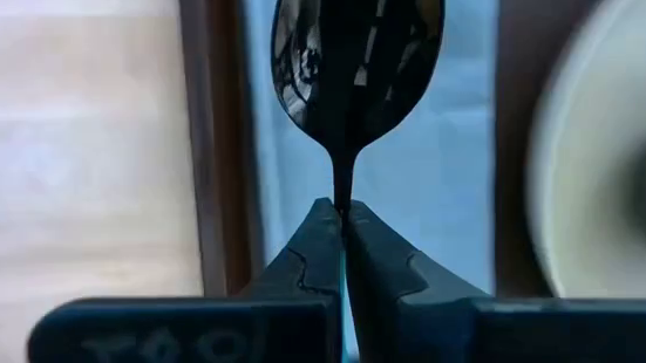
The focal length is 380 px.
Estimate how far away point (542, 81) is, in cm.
20.5
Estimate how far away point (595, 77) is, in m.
0.208
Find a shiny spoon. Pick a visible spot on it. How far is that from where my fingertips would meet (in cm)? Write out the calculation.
Where the fingertips would meet: at (345, 221), depth ≈ 11.0 cm
Shiny spoon: at (358, 19), depth ≈ 8.6 cm
Ahead = object depth - fingertip depth = 8.6 - 11.0 = -2.4 cm
Right of the fingertips ≈ 0.1 cm
Down from the fingertips ≈ -5.0 cm
Straight-line distance = √(ahead² + right² + down²) = √((-2.4)² + 0.1² + (-5.0)²) = 5.5 cm
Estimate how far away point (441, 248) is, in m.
0.200
